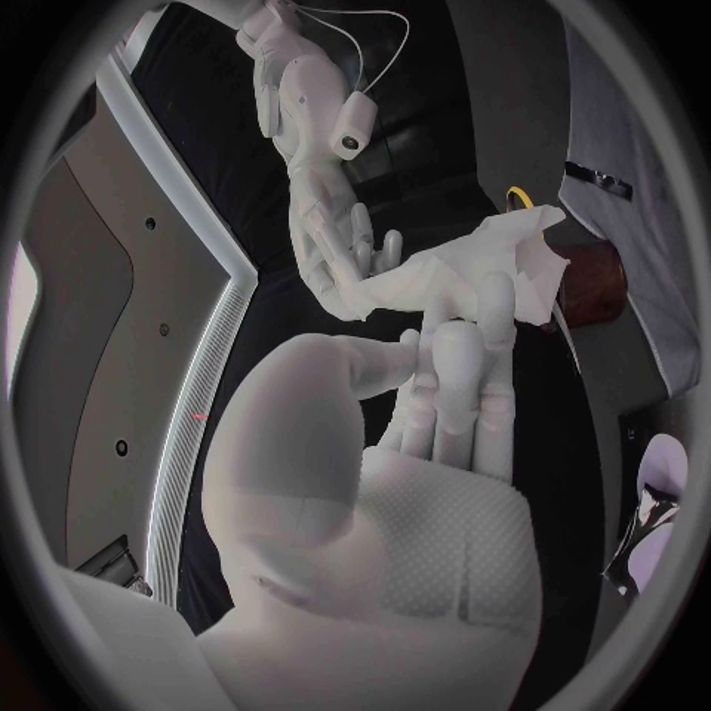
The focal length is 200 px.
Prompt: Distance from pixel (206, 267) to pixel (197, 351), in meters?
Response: Close to 0.418m.

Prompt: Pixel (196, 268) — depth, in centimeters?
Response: About 92.0cm.

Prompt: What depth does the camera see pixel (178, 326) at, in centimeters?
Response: Roughly 83.2cm from the viewpoint.

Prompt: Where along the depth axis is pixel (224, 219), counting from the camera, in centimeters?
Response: Looks like 107.1cm.

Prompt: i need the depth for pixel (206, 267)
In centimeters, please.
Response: Depth: 98.0cm.

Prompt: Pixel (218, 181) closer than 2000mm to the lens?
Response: yes

